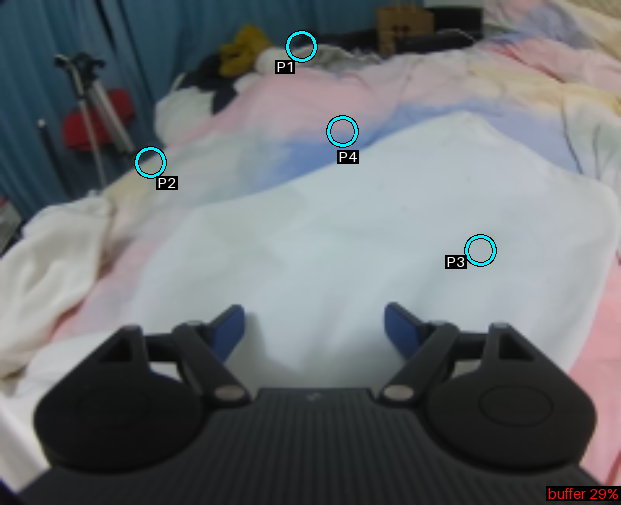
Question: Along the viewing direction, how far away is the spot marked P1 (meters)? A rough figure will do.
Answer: ~1.06 meters

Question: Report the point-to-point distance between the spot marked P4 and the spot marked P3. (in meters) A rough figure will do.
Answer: ~0.22 meters

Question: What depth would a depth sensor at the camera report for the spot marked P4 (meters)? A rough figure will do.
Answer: ~0.34 meters

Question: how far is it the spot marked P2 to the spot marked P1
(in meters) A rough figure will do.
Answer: ~0.96 meters

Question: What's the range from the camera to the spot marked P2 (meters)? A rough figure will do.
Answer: ~0.47 meters

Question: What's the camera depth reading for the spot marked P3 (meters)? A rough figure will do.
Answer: ~0.19 meters

